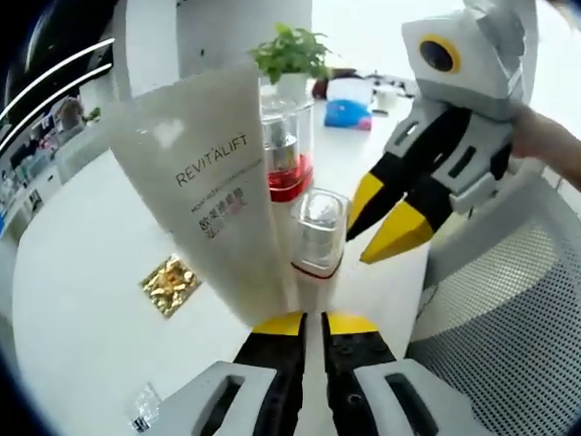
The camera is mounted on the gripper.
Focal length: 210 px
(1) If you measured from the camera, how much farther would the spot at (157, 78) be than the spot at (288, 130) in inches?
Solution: 65
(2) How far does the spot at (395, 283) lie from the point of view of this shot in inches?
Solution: 8
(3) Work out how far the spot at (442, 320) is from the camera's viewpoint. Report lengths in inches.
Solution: 7
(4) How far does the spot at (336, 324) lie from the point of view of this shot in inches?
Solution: 3
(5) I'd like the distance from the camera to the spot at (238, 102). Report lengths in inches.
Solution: 3
